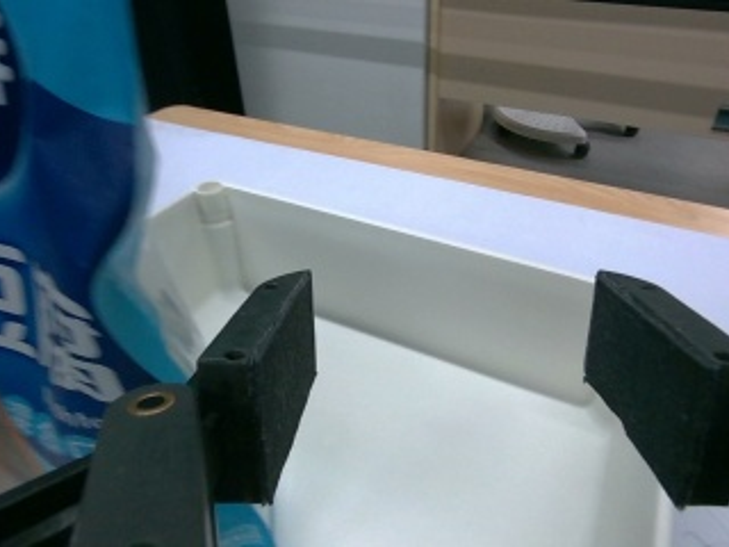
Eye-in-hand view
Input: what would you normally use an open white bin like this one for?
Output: holding or sorting items
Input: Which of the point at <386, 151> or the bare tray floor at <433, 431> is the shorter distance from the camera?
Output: the bare tray floor at <433, 431>
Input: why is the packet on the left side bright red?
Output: it's not red, the packet on the left is blue with white writing.
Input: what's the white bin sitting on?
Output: a table with a wooden edge
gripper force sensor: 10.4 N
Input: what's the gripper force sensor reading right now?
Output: the gripper force sensor reads 10.4 N.
